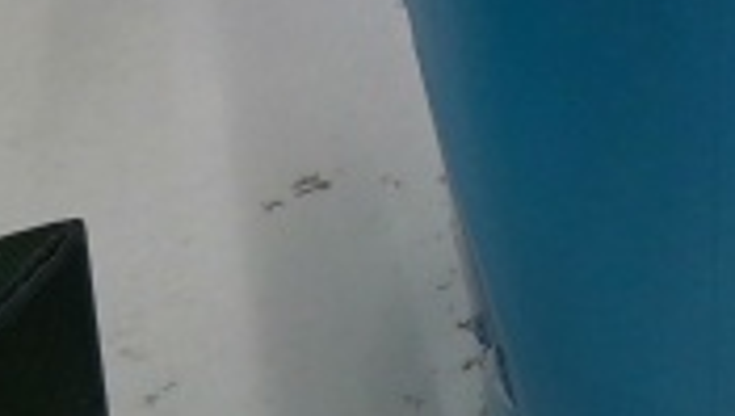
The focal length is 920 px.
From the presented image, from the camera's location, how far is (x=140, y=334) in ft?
0.654

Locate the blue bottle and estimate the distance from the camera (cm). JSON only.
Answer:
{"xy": [678, 119], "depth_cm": 6.9}

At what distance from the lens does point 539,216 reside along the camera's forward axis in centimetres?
8.1

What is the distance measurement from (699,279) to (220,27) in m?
0.214

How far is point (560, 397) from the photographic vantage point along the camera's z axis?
0.097 meters

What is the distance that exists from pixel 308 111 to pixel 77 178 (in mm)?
61

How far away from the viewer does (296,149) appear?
0.745 ft

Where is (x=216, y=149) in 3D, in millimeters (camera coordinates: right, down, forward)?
(-38, -15, 234)

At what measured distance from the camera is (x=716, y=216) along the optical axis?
2.94 inches

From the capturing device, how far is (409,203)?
206mm

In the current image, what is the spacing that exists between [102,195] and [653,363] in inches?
6.83

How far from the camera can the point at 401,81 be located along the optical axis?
0.773ft

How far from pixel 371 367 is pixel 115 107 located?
0.120 m

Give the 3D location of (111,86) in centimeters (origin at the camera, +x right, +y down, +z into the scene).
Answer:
(-7.1, -3.4, 26.3)

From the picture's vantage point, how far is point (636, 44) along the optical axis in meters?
0.066
